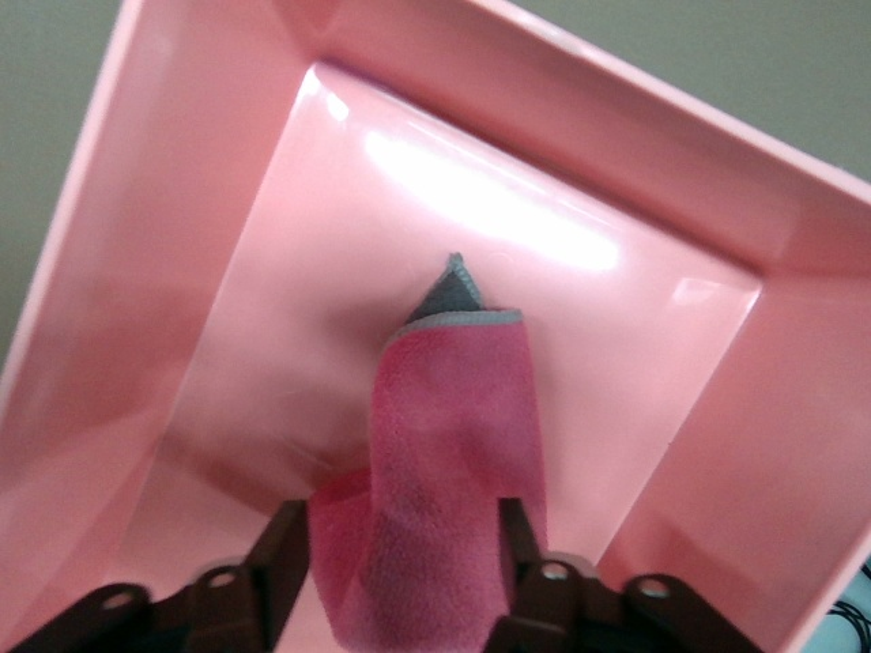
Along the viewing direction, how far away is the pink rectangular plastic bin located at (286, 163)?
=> 22.4 centimetres.
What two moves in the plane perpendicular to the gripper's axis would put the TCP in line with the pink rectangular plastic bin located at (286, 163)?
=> Left by 5.3 centimetres and up by 12.2 centimetres.
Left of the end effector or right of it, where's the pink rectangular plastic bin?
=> Left.
